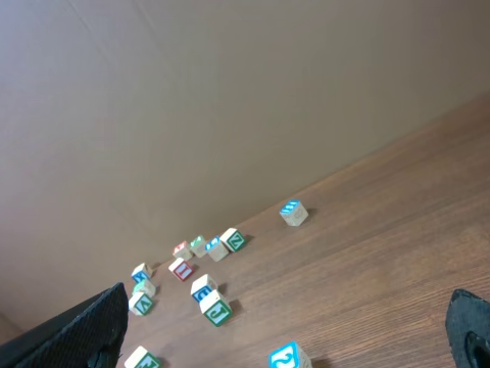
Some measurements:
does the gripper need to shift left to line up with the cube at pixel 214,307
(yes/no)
Yes.
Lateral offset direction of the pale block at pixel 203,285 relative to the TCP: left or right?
Left.
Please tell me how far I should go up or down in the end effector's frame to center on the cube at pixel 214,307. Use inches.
Down by 10.3 inches.
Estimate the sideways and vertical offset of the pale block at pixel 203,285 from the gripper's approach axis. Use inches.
Left by 5.0 inches; down by 10.8 inches.
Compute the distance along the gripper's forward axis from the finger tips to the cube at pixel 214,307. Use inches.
10.2 inches.
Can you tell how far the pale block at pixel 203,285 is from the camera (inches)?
19.4 inches.
